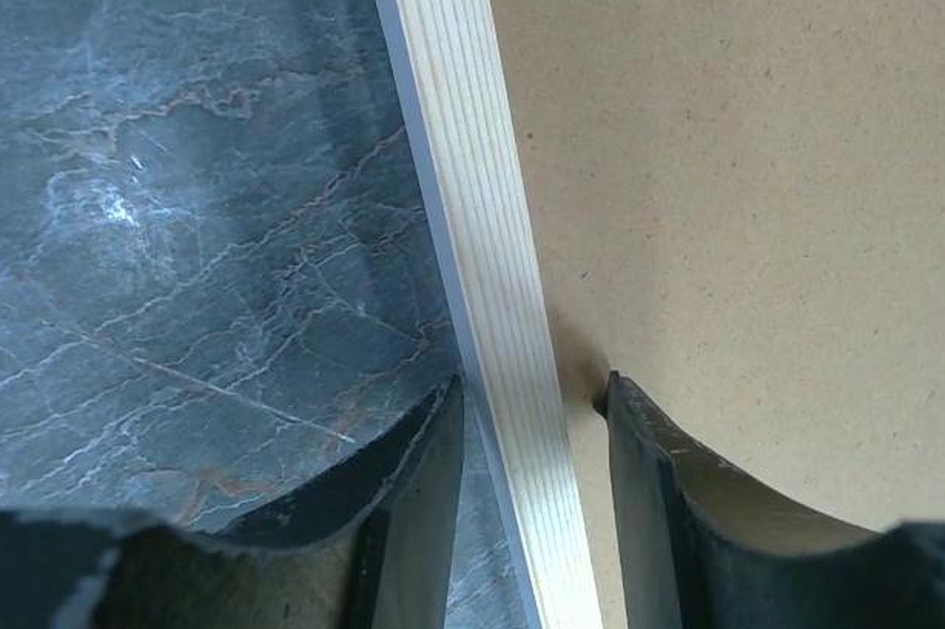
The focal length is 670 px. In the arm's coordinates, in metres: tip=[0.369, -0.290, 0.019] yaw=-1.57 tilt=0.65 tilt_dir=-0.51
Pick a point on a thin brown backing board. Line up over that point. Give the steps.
Thin brown backing board: at (876, 279)
Spot straight below the gripper: (535, 391)
Error right in the picture ≈ 0.098 m
Error up in the picture ≈ 0.016 m
Picture right, in the arm's axes = (cos(yaw), sin(yaw)) = (cos(-1.57), sin(-1.57)) = (0.001, -1.000)
Picture up, in the arm's axes = (-sin(yaw), cos(yaw)) = (1.000, 0.001)
Move = error right × picture right + error up × picture up = 0.098 × (0.001, -1.000) + 0.016 × (1.000, 0.001) = (0.016, -0.098) m
Goal = tip + move = (0.369, -0.290) + (0.016, -0.098) = (0.385, -0.388) m
Distance to move = √(0.016² + (-0.098)²) = 0.099 m
Already lined up (within 0.02 m)? 0.099 ≥ 0.02, so no
